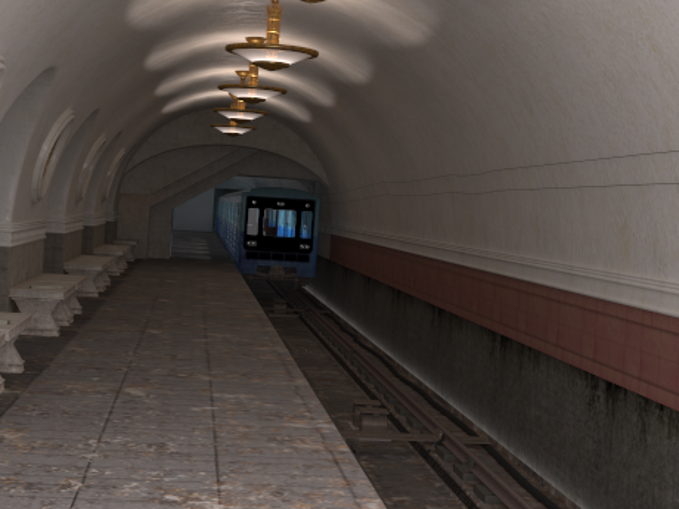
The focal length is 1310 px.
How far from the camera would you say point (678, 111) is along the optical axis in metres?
9.09

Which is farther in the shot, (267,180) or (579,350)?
(267,180)

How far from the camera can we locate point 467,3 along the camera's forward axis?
11789 millimetres

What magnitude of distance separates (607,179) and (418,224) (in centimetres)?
986

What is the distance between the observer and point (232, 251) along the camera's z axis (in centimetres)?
4096

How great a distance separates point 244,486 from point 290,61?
720 centimetres

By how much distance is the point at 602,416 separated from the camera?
38.2 ft

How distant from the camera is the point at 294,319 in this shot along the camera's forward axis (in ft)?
106

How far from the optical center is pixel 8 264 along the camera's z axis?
1442 centimetres

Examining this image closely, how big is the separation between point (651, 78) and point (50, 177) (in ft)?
30.6

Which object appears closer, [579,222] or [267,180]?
[579,222]

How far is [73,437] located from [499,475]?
239 inches

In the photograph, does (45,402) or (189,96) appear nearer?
(45,402)

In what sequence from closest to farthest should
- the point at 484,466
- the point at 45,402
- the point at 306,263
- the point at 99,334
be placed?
the point at 45,402
the point at 484,466
the point at 99,334
the point at 306,263

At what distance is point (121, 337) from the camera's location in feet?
49.2

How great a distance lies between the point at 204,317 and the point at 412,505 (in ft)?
20.8

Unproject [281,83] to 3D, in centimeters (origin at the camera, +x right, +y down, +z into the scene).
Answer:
(-110, -323, 2461)

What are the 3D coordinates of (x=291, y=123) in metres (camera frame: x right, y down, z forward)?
(-1.16, -3.18, 31.52)

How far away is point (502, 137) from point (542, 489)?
3759 millimetres

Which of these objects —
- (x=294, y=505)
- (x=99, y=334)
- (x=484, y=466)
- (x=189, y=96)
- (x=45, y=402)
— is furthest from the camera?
(x=189, y=96)

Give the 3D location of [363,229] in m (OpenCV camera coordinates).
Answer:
(0.51, -0.53, 27.60)

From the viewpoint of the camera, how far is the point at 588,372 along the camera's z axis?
12.1 metres

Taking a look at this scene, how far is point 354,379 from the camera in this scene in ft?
69.6
